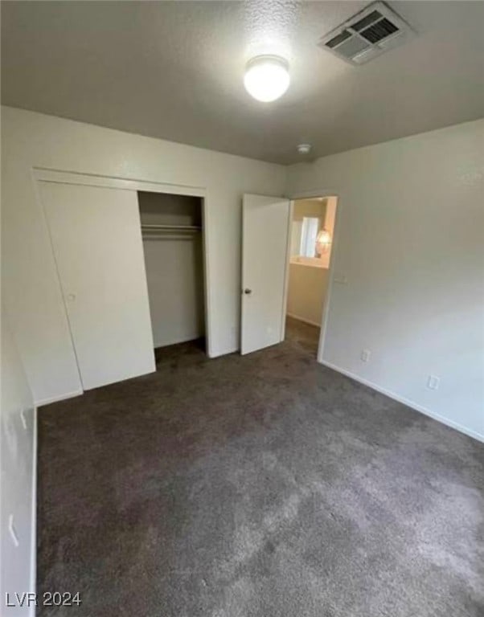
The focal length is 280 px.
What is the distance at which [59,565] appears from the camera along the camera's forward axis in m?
1.36

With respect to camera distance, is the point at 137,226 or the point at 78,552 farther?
the point at 137,226

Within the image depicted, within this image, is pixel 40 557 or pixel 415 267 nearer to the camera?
pixel 40 557

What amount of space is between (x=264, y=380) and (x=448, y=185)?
8.05 ft

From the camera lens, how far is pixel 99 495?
1.73 m

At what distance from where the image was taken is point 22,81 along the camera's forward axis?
1648 millimetres

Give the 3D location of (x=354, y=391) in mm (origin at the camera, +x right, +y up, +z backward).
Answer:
(1199, -883, -2932)

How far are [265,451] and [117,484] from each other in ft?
3.41

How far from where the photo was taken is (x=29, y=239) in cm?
223

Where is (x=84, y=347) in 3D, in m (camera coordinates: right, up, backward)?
(-1.54, -0.38, -2.70)

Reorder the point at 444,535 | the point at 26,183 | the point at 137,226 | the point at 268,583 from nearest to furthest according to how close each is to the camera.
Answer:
the point at 268,583 → the point at 444,535 → the point at 26,183 → the point at 137,226

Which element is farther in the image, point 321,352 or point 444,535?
point 321,352

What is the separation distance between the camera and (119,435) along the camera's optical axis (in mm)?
2248

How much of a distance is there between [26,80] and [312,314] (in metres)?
4.49

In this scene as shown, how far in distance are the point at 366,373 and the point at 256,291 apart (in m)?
1.61

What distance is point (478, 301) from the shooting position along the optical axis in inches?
85.8

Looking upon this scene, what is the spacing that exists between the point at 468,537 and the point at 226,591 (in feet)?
4.47

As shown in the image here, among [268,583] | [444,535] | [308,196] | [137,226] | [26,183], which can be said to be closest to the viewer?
[268,583]

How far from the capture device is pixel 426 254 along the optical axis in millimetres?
2441

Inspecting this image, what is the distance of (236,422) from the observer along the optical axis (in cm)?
241

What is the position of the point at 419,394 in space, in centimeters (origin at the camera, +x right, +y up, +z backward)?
(169, -83, -264)

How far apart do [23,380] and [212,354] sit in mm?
1943

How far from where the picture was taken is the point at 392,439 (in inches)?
89.4
